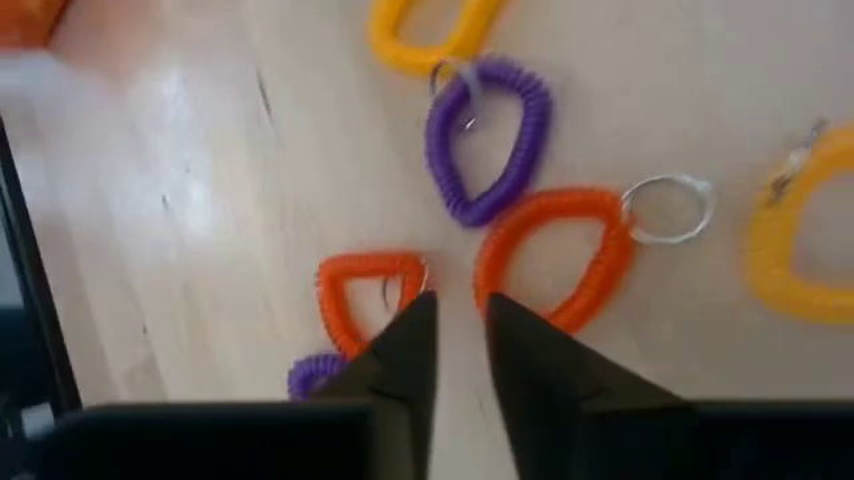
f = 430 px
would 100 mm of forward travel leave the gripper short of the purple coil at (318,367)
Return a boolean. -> false
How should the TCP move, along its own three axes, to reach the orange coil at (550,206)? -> 29 mm to the right, 16 mm up and 37 mm forward.
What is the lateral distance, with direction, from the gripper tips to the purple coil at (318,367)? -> It's 56 mm to the left.
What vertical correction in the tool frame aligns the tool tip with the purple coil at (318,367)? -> Looks like 60 mm down.
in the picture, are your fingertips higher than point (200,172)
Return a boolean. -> False.
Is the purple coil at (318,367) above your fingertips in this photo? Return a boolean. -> False.
